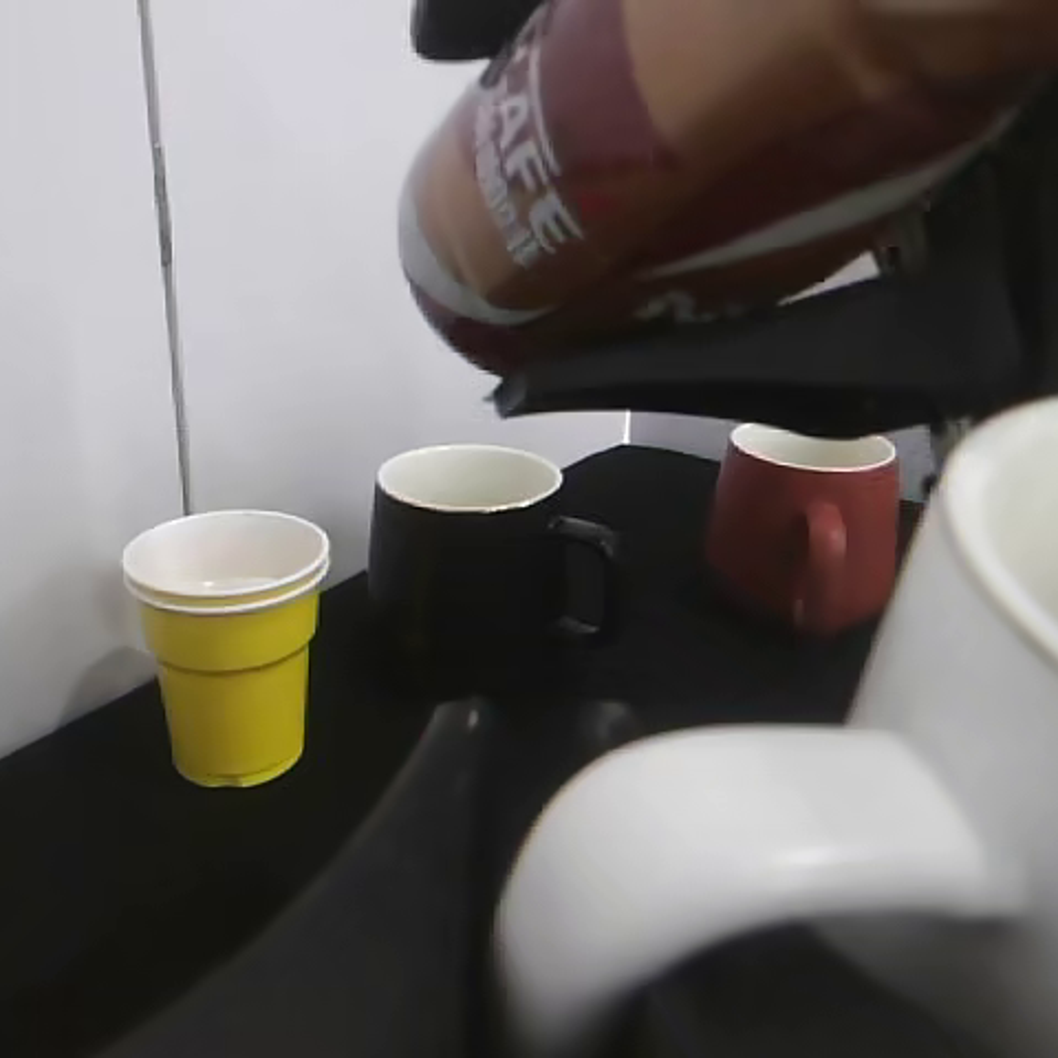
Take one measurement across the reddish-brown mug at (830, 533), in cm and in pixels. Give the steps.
Actual size ≈ 8.9 cm
Edges: (710, 521), (897, 540)
Size in the image = √((897 − 710)² + (540 − 521)²) = 188 px
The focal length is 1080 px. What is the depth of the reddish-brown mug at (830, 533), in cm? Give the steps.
Distance from the camera = focal length × actual size ÷ size in the image = 1080 × 8.9 ÷ 188 = 51.1 cm
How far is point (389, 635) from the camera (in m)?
0.466
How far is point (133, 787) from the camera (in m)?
0.394
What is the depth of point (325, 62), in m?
0.476
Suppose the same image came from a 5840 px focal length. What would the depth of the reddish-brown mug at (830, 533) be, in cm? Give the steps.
Distance from the camera = focal length × actual size ÷ size in the image = 5840 × 8.9 ÷ 188 = 276.5 cm
